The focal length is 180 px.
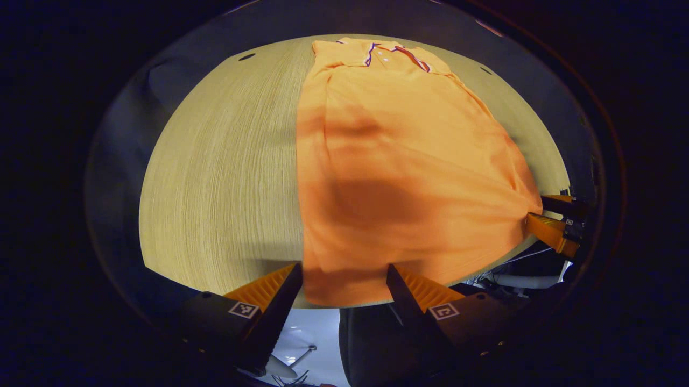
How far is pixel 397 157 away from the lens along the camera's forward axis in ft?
0.515

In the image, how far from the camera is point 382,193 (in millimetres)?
149

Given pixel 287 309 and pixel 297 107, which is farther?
pixel 297 107

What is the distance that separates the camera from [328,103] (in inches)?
6.82

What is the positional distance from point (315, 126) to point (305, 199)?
88mm

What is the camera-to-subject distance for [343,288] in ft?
0.435

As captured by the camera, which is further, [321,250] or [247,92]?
[247,92]

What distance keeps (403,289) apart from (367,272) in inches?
1.54

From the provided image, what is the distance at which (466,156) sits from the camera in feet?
0.528

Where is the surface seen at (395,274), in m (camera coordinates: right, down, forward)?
(0.042, 0.071, 0.123)

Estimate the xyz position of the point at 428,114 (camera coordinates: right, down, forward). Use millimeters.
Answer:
(104, -117, 173)

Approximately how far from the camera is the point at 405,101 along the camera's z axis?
0.178 m

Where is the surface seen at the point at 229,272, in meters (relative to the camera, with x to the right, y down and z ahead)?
(-0.113, 0.084, 0.126)

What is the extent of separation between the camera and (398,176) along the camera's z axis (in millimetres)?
153

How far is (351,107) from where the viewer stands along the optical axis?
172mm

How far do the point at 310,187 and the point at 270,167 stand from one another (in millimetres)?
48

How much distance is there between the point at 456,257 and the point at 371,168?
0.441 feet

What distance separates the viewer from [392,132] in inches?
6.44

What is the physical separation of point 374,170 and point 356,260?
9.1 centimetres

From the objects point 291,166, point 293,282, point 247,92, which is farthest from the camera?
point 247,92

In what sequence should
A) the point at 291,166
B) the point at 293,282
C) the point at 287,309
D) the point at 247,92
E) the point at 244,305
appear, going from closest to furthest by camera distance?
the point at 244,305
the point at 287,309
the point at 293,282
the point at 291,166
the point at 247,92

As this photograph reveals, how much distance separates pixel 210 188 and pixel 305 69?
0.249 metres
